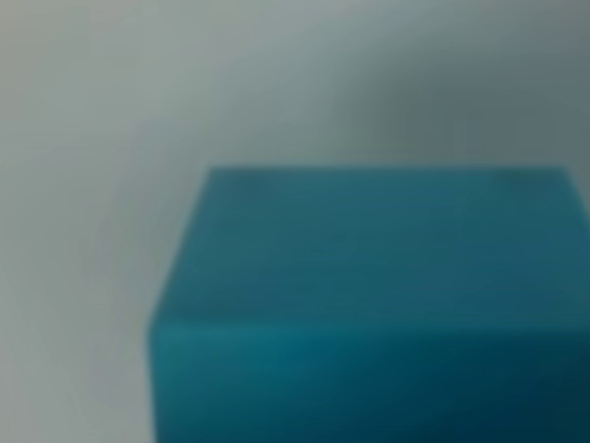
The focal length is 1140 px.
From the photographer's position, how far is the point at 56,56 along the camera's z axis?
7.63 inches

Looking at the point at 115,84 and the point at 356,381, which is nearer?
the point at 356,381

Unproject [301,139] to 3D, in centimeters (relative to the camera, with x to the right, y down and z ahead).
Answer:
(0.1, -1.4, 20.2)

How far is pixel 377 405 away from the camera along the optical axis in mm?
107

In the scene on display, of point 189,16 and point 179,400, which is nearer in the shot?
point 179,400

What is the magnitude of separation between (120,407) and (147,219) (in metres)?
0.040

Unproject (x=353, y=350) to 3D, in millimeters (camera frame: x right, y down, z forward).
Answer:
(5, 12, 105)

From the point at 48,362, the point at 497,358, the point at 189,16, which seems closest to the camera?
the point at 497,358

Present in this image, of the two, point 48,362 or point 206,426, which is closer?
point 206,426

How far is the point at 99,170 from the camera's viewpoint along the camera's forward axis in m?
0.202

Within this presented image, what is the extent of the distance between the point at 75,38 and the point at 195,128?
0.98 inches

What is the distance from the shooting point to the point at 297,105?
0.199 m

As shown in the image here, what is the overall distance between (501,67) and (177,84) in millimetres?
56

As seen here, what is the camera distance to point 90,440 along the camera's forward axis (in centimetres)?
22.6

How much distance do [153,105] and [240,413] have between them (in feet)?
0.328

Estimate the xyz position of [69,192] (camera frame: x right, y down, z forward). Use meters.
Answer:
(-0.040, -0.005, 0.204)

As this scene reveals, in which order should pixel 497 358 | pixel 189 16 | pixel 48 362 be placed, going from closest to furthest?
pixel 497 358
pixel 189 16
pixel 48 362

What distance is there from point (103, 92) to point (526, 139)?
2.93 inches

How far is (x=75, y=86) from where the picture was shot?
0.196 metres

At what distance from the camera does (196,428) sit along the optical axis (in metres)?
0.108

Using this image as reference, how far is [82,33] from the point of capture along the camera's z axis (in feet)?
0.631

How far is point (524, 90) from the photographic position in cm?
20.0
